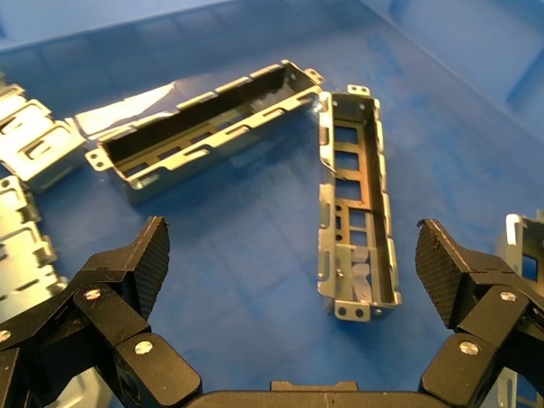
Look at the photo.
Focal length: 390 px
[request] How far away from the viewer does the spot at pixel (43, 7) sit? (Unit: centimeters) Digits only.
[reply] 24.3
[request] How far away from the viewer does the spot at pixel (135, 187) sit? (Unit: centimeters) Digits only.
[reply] 18.3
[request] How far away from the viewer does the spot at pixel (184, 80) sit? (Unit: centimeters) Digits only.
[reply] 25.4
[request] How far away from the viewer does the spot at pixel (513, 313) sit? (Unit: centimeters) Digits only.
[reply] 9.2
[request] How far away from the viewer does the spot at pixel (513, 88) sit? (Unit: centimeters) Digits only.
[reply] 25.7
